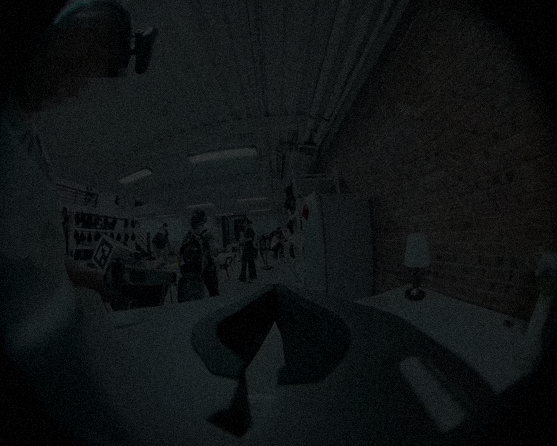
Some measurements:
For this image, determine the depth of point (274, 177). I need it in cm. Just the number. 361
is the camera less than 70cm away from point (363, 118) Nope
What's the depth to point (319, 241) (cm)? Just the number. 103
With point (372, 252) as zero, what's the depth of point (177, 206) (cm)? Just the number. 268
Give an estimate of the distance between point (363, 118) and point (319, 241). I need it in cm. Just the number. 131
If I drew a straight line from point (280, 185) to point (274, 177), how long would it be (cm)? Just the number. 31
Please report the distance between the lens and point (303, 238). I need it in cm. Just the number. 150
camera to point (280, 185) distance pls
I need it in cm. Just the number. 381
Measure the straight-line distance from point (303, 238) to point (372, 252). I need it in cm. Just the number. 75
